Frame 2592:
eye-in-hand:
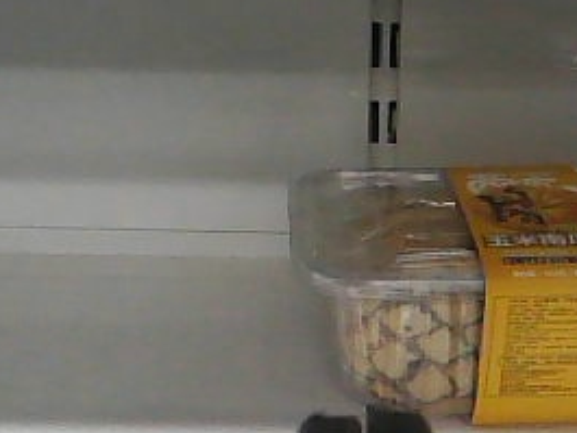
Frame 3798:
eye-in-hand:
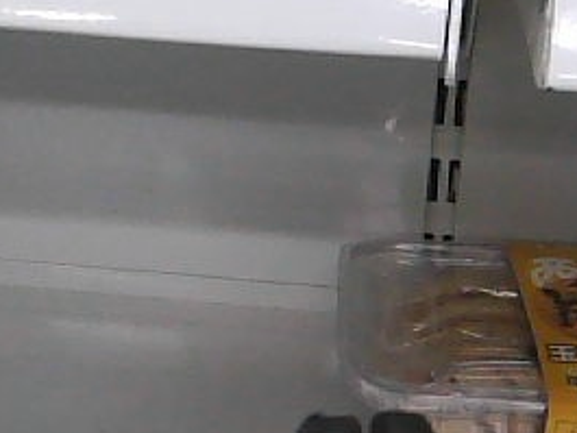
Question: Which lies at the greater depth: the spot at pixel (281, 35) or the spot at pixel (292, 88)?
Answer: the spot at pixel (292, 88)

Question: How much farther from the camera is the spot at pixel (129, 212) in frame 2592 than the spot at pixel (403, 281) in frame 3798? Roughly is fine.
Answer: 18 centimetres

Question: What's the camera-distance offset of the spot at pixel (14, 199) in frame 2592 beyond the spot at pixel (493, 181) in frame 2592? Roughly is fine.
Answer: 16 centimetres

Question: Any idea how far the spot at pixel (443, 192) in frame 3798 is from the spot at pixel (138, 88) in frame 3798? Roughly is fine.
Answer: 19 centimetres

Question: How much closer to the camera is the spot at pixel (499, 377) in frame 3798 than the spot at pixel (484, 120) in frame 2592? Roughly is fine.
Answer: 22 centimetres

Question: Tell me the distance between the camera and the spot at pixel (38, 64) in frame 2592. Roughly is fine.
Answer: 69 centimetres

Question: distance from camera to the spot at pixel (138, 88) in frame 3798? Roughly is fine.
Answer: 65 centimetres

